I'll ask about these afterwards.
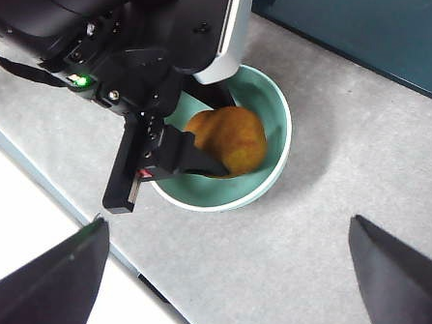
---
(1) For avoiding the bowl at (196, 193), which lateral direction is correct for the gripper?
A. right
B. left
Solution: A. right
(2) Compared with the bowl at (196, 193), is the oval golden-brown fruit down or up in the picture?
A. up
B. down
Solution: A. up
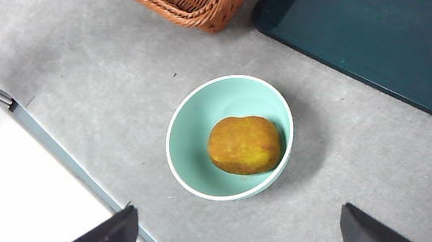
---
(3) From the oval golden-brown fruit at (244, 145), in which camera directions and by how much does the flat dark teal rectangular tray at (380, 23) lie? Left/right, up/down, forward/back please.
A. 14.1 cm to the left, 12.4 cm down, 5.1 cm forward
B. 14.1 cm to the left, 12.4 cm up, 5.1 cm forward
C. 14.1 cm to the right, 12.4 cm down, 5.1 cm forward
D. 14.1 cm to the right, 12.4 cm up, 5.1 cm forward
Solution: D. 14.1 cm to the right, 12.4 cm up, 5.1 cm forward
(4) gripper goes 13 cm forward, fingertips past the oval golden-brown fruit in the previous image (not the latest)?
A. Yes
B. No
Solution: B. No
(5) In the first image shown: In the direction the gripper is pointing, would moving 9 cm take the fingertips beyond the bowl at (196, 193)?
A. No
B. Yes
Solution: A. No
